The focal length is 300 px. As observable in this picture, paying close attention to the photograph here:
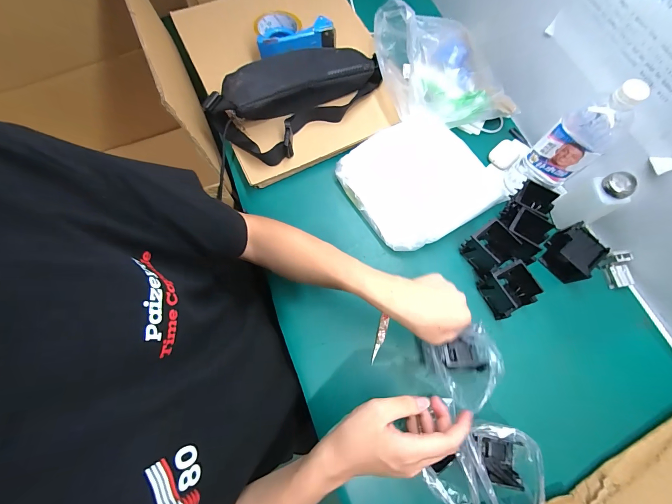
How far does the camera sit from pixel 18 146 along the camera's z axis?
0.211 meters

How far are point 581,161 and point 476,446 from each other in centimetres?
42.9

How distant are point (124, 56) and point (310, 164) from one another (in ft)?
1.646

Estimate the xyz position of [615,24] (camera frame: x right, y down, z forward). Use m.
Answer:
(0.390, -0.317, 0.413)

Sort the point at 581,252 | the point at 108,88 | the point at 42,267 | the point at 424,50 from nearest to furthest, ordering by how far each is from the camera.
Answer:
the point at 42,267 → the point at 581,252 → the point at 424,50 → the point at 108,88

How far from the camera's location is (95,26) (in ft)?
1.992

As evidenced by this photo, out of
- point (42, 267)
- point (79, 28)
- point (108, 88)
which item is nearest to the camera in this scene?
point (42, 267)

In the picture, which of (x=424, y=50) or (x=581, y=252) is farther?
(x=424, y=50)

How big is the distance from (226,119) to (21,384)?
0.517m

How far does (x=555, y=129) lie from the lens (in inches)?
17.23

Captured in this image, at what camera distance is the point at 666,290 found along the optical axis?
0.478 metres

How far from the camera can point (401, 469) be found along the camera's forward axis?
29.0 centimetres

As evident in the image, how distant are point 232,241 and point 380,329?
0.896ft

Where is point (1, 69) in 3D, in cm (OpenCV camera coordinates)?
(-75.9, -41.4, 67.2)

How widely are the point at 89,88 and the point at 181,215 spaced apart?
2.256 feet

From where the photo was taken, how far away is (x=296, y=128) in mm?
579

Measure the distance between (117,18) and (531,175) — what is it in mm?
837

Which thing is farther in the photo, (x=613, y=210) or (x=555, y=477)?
(x=613, y=210)

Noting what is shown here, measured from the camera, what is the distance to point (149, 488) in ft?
0.695

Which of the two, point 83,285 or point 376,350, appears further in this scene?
point 376,350

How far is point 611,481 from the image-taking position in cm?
42.0

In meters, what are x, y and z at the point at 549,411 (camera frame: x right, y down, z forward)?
(0.336, 0.251, 0.466)

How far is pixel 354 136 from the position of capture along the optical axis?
576 millimetres
